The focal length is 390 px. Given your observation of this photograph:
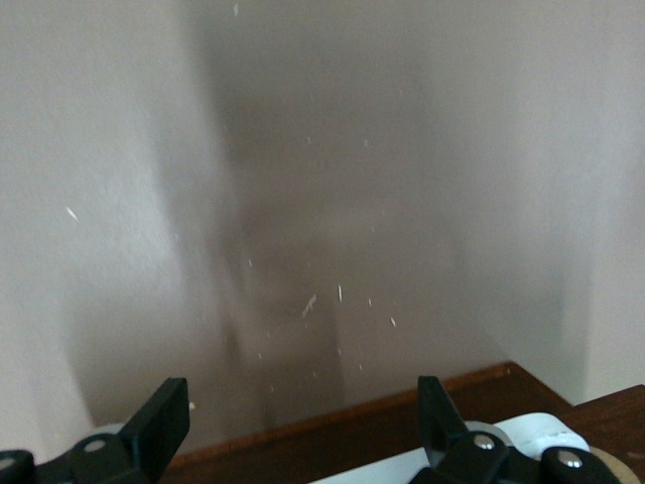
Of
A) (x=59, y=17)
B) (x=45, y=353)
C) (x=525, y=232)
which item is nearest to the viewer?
(x=59, y=17)

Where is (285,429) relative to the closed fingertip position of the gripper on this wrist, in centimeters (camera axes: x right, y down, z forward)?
(-1.9, 7.0, 11.8)

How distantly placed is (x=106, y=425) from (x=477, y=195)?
11.62 inches

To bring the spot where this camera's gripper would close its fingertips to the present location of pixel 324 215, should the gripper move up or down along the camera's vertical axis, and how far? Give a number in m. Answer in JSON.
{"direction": "up", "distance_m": 0.082}

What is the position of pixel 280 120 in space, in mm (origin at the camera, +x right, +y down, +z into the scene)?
(-27, -76, 235)

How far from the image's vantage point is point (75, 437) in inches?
9.82

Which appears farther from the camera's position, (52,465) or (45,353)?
(45,353)

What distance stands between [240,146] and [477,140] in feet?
0.52

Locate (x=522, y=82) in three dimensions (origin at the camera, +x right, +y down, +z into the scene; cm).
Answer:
(13.5, -11.3, 26.6)

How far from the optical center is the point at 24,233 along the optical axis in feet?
0.71

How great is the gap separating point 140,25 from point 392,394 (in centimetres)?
29.3

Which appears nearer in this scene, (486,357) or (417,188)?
(417,188)

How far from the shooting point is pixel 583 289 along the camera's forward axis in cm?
32.2

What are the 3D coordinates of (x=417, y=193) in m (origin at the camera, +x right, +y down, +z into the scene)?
(0.063, -0.036, 0.267)

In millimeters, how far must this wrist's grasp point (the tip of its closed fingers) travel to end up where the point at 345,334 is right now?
118

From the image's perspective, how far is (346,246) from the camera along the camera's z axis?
0.867 feet

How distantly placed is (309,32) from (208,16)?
0.06 metres

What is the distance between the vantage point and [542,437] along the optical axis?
20.4 cm

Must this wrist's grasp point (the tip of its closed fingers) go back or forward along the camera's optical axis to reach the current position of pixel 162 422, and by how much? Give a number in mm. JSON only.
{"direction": "back", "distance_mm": 35}

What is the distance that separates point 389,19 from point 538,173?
0.504ft

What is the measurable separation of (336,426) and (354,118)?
21.3cm

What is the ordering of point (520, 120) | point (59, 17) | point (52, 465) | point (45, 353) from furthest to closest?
point (520, 120)
point (45, 353)
point (59, 17)
point (52, 465)

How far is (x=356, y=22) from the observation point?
0.760ft

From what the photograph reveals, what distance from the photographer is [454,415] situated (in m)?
0.12

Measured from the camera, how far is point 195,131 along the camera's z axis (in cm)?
22.5

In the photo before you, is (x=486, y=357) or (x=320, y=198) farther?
(x=486, y=357)

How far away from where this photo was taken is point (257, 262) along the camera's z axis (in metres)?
0.25
